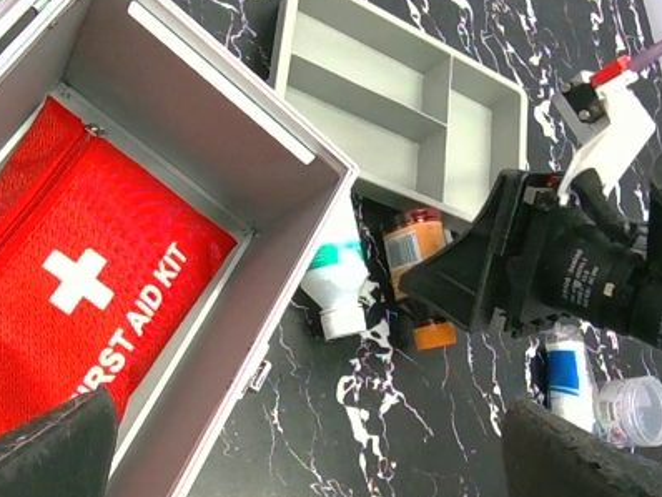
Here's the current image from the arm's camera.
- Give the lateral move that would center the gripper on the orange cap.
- Right: 8.8 centimetres.
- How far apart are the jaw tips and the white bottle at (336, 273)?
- 27.7 centimetres.
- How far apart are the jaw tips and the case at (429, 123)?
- 40.6 centimetres.
